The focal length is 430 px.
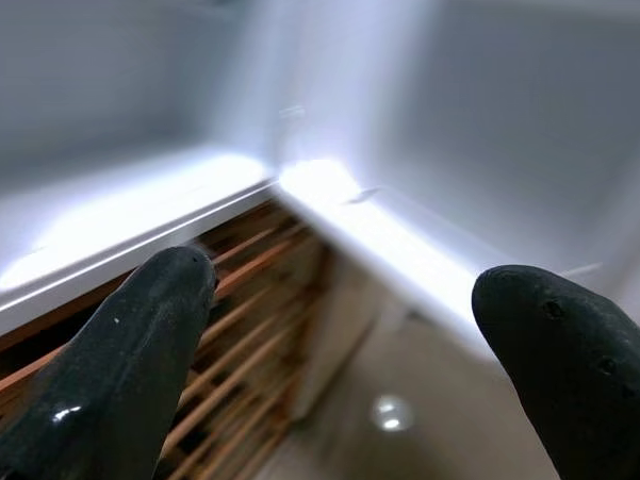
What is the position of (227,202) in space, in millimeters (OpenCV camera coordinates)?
(-100, -40, 457)

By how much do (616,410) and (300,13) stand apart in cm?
43.4

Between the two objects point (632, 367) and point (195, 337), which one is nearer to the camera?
point (632, 367)

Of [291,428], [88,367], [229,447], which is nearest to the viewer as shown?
[88,367]

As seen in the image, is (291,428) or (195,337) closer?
(195,337)

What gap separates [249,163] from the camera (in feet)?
1.676

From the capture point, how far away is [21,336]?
0.306 meters

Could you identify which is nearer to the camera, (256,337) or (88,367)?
(88,367)

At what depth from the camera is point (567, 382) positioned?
7.3cm

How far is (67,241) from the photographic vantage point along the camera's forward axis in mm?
352

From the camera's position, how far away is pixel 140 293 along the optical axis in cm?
7.2

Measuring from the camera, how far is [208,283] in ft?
0.306

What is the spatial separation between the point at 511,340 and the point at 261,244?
37.8cm

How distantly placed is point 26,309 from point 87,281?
48mm

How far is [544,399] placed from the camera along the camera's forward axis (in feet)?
0.261

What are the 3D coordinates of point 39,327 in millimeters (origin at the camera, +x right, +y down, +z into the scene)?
(-213, 66, 317)

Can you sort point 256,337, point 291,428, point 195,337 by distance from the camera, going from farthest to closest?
point 291,428 → point 256,337 → point 195,337

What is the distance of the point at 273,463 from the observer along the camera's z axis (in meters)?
0.860

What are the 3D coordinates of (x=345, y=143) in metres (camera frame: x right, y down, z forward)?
(0.027, -0.104, 0.458)

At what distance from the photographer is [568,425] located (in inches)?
2.91

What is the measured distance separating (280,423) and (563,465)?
2.828ft

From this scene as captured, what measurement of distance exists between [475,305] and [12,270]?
0.333 metres

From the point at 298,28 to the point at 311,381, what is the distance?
0.658 meters
